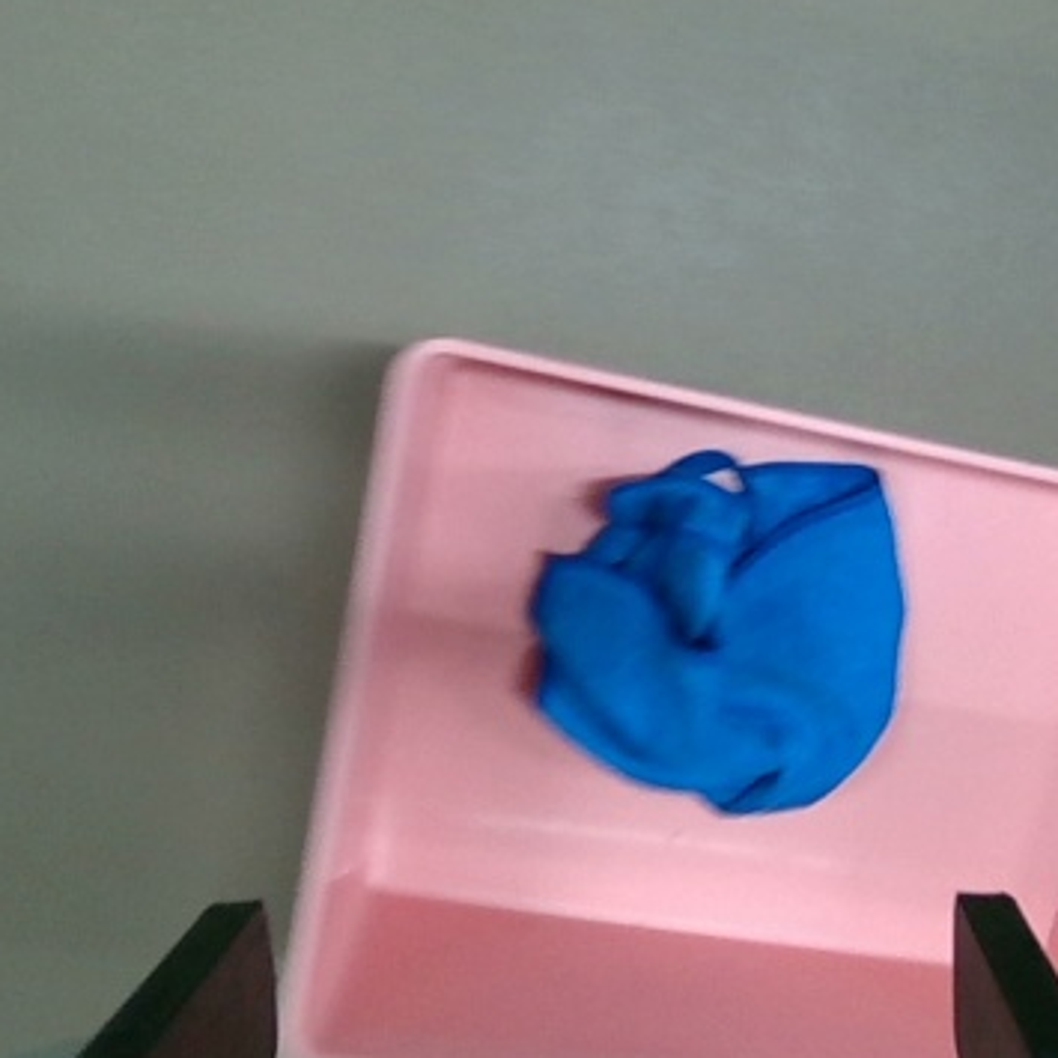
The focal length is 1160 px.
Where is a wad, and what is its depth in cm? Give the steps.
Position in the image: (725, 627)
Edge pixels: (530, 618), (902, 646)
Size in the image = sqrt((902 - 530)^2 + (646 - 618)^2) = 373 px
Actual size: about 14.7 cm
Depth = focal length * actual size / size in the image = 1160 * 14.7 / 373 = 45.7 cm
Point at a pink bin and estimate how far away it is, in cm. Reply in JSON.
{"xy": [1038, 672], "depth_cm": 48.8}
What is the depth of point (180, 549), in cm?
43.2
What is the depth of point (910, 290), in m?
0.45
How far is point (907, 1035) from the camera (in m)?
0.46
